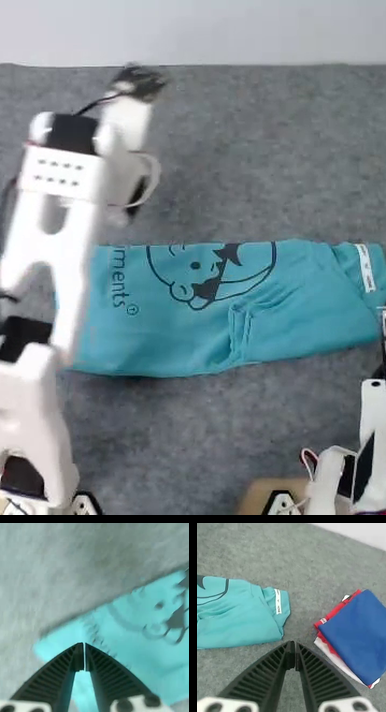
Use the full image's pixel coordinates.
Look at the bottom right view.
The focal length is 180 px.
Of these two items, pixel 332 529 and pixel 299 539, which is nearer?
pixel 299 539

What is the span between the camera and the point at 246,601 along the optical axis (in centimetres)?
32.7

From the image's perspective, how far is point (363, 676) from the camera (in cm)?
29.5

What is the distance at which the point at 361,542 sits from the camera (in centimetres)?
57.1

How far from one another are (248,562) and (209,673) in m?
0.23

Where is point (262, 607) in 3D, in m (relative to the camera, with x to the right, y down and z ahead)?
(-0.051, -0.018, 0.328)

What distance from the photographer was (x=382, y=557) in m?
0.58

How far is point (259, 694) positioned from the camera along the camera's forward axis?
0.272 feet

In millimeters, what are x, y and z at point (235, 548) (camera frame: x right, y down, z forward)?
(-118, -145, 389)

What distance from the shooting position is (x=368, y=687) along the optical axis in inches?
13.80

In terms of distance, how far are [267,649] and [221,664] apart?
75mm

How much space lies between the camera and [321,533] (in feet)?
1.70

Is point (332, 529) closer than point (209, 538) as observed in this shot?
No

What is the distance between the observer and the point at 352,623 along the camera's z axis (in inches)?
13.43

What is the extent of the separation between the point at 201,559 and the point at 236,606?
0.12m

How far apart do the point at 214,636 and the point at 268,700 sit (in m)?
0.23

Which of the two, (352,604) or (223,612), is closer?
(223,612)
